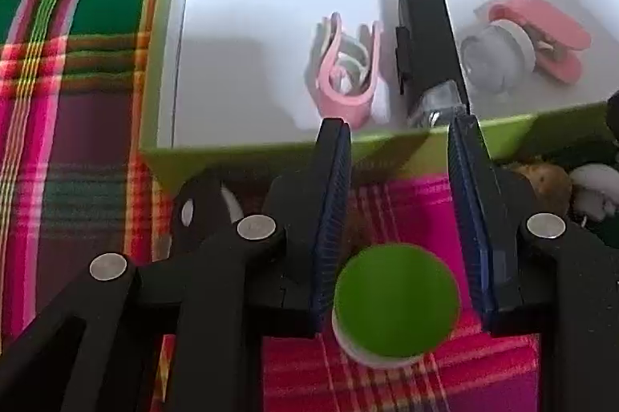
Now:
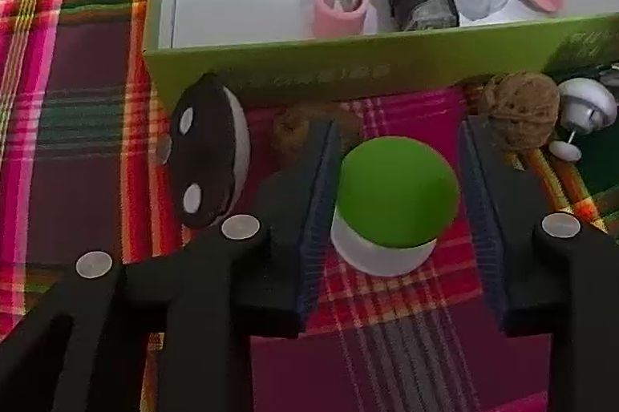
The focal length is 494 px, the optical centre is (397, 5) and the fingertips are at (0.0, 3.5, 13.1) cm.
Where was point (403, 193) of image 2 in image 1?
[405, 297]
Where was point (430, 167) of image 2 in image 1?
[433, 273]
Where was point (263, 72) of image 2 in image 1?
[264, 167]
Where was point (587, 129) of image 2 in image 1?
[599, 217]
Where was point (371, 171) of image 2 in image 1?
[373, 274]
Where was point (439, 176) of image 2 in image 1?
[442, 281]
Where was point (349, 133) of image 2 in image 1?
[354, 229]
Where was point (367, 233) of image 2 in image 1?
[367, 342]
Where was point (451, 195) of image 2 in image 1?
[452, 304]
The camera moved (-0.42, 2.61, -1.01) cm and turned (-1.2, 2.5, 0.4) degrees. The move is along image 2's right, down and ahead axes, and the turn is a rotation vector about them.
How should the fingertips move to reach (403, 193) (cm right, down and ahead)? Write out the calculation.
In image 1: (405, 297)
Lens distortion: too large to triangulate
Depth by eye: about 12.4 cm
Right of the camera: about 0.2 cm
Down from the camera: about 5.0 cm
Offset = (right, down, depth) - fingertips = (0.2, 5.0, 12.4) - (0.0, 3.5, 13.1) = (0.2, 1.5, -0.7) cm
Is that point where the fingertips would close? maybe
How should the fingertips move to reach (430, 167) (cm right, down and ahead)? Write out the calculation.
In image 1: (433, 273)
Lens distortion: too large to triangulate
Depth by eye: about 13.1 cm
Right of the camera: about 0.9 cm
Down from the camera: about 4.5 cm
Offset = (right, down, depth) - fingertips = (0.9, 4.5, 13.1) - (0.0, 3.5, 13.1) = (0.9, 1.0, 0.0) cm
Is that point where the fingertips would close? yes
